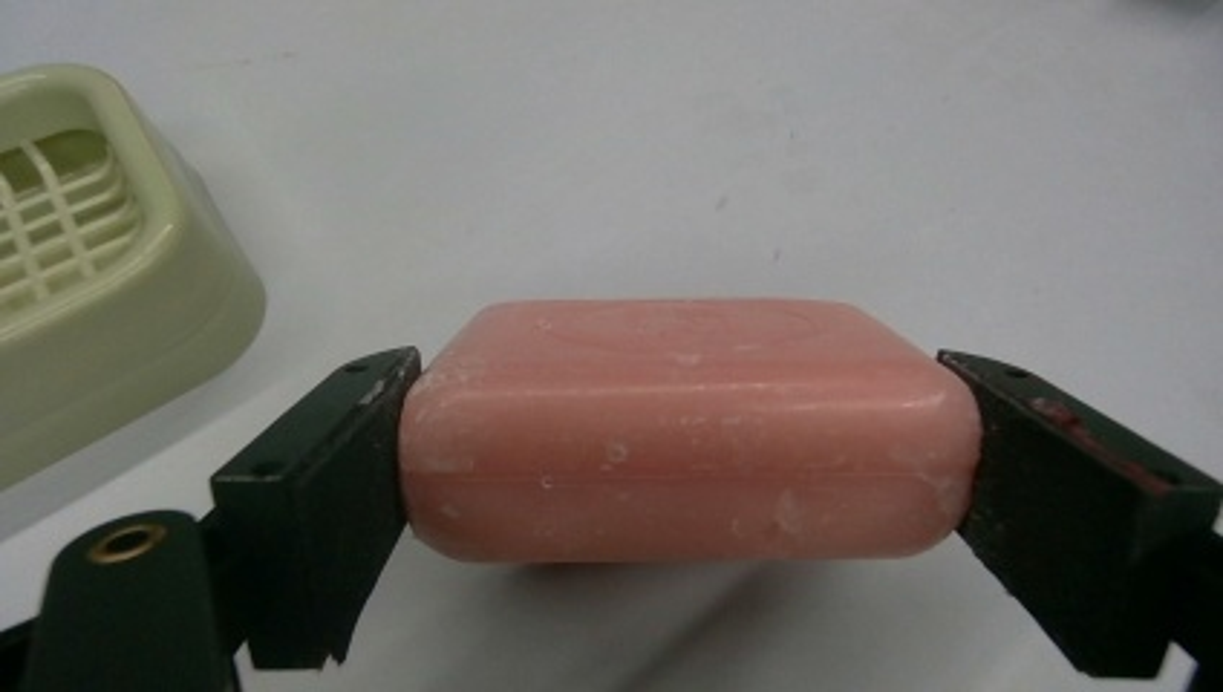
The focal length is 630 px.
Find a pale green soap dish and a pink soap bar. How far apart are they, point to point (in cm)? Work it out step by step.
Pale green soap dish: pixel (128, 281), depth ≈ 11.9 cm
Pink soap bar: pixel (630, 428), depth ≈ 7.2 cm
Difference across the image ≈ 9.7 cm
Depth difference = 11.9 - 7.2 = 4.7 cm
Distance = √(difference across the image² + depth difference²) = √(9.7² + 4.7²) = 10.8 cm
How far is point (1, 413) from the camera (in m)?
0.120
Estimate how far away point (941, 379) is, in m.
0.076
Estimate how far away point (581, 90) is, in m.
0.198
